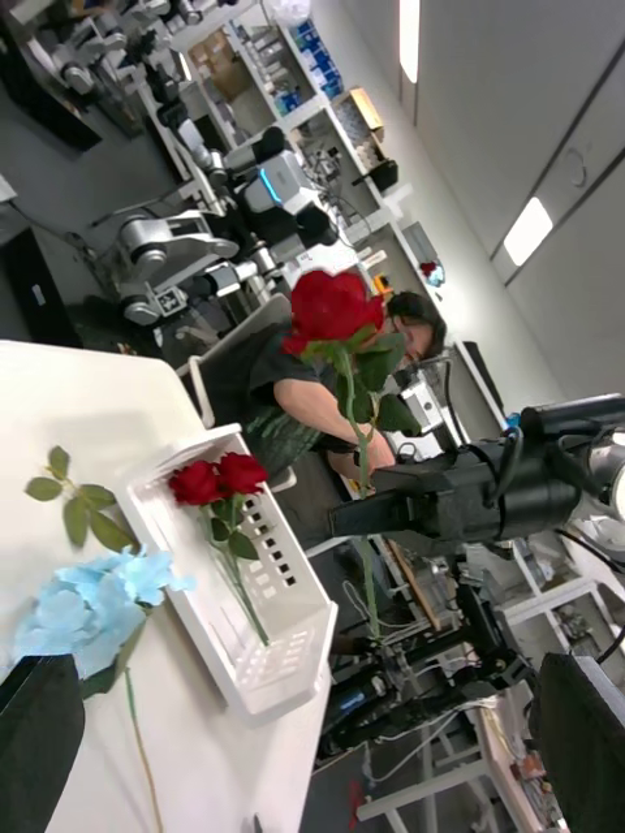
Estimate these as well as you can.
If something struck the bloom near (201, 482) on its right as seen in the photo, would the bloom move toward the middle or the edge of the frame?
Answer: The edge
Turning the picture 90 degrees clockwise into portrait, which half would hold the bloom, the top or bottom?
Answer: Top
